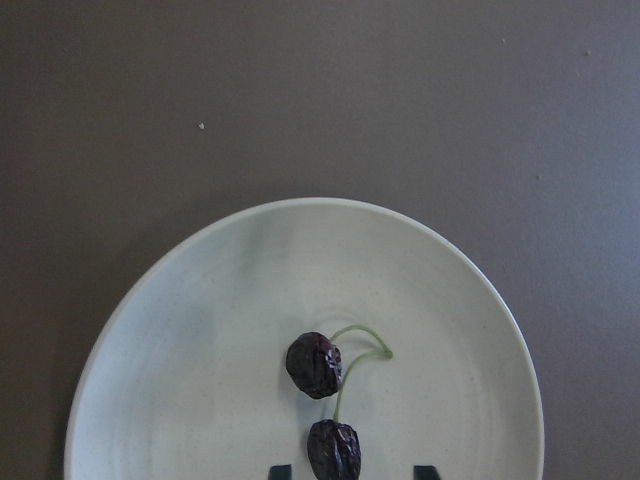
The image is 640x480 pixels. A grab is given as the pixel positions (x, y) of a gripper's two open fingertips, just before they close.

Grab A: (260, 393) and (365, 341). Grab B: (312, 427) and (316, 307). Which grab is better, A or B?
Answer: A

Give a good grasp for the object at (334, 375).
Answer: [[261, 364], [360, 365]]

